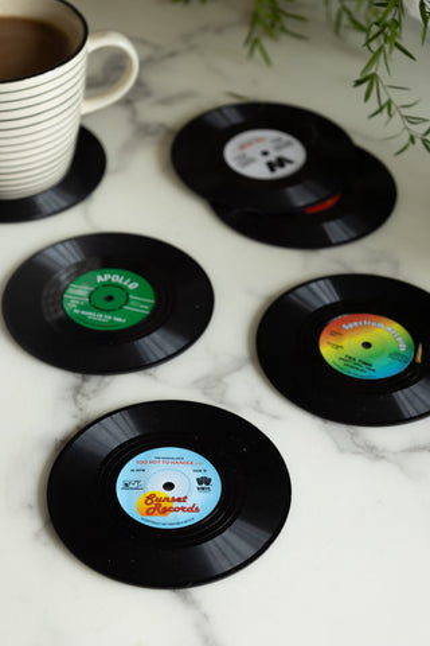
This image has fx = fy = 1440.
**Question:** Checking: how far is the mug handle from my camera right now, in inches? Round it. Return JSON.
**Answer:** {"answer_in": 32}

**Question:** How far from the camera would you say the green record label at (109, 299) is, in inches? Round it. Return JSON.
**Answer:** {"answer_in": 29}

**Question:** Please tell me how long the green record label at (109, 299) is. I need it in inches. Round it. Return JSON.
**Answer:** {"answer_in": 2}

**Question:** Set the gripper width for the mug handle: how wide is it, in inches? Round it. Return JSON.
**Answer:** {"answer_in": 1}

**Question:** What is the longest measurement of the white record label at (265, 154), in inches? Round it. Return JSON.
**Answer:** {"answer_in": 2}

